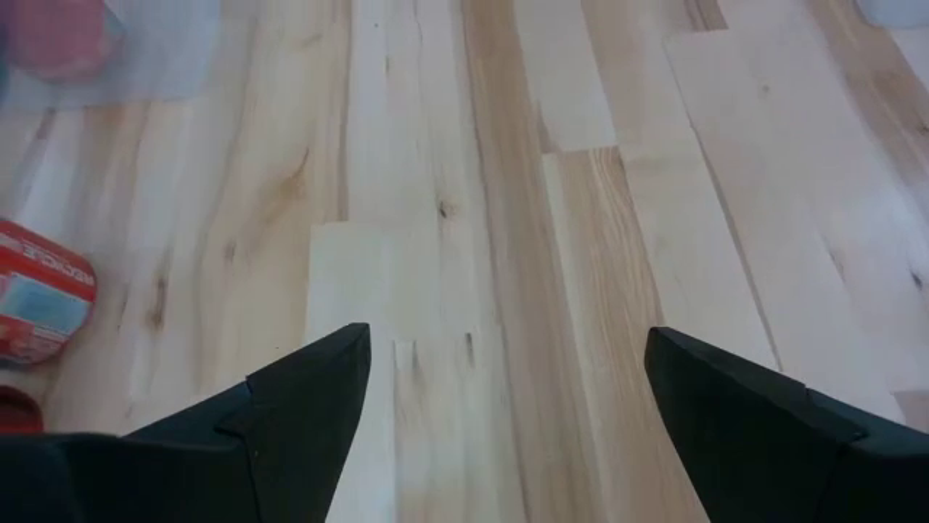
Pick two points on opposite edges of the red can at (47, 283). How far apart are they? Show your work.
True span ≈ 5.7 cm
Edges: (47, 240), (47, 358)
Span in the image = 358 - 240 = 118 px
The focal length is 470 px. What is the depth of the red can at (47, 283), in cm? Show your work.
Distance from the camera = focal length * true span / span in the image = 470 * 5.7 / 118 = 22.7 cm
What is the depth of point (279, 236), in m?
0.259
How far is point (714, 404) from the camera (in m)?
0.081
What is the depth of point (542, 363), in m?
0.220
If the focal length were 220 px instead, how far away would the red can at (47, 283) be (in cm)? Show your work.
Distance from the camera = focal length * true span / span in the image = 220 * 5.7 / 118 = 10.6 cm
